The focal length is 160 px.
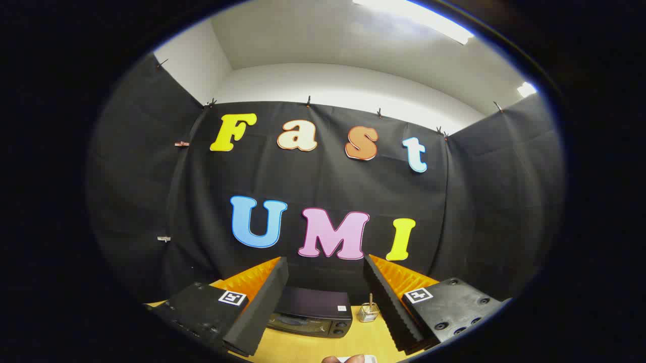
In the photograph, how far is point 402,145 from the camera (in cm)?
90.1

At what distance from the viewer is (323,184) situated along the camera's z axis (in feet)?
2.618

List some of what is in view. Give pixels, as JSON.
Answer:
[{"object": "oven", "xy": [312, 318]}, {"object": "table", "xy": [313, 350]}]

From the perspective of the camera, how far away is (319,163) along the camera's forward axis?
82.5 cm

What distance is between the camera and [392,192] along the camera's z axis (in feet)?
2.700

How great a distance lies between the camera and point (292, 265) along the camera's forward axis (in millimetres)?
693

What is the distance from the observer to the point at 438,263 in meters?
0.722

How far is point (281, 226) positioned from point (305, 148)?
0.469 meters

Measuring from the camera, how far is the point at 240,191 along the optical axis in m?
0.755

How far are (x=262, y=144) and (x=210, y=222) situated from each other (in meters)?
0.577

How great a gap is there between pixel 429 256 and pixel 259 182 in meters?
1.093

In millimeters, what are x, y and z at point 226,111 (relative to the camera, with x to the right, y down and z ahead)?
(-707, -581, 864)

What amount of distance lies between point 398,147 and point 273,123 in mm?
766

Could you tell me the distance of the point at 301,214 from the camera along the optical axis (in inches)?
29.84

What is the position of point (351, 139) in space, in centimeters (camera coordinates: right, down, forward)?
(12.9, -28.0, 87.0)
